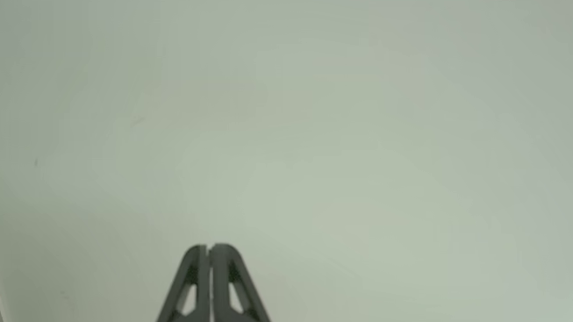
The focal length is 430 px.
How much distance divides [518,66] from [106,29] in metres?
0.582

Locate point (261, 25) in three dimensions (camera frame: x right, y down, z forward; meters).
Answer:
(-0.038, -0.185, 0.625)

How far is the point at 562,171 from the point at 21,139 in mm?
861

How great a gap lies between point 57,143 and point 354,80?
46.2 cm

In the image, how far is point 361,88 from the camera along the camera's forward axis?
67.7 centimetres

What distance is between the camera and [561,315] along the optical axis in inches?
34.71

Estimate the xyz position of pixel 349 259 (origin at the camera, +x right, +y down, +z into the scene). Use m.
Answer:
(0.112, 0.178, 0.789)

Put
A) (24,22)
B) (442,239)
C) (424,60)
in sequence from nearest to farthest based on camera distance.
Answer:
(24,22)
(424,60)
(442,239)

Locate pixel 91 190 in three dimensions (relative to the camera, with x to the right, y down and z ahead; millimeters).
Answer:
(-323, 46, 674)

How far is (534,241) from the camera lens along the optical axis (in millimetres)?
811

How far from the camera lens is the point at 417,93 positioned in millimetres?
691

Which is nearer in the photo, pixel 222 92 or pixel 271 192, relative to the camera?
pixel 222 92

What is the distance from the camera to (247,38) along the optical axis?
0.627 metres

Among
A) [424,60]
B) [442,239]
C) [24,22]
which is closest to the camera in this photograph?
[24,22]

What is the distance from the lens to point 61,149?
2.103ft

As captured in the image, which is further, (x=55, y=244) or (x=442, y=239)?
(x=442, y=239)

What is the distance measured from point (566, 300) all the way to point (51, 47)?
3.269 ft

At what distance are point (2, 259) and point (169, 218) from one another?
0.336 metres

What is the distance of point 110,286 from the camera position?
2.459ft

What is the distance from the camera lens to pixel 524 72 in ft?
2.291

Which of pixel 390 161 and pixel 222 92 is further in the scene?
pixel 390 161

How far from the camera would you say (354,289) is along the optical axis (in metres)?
0.815

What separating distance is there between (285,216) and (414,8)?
35.3 cm
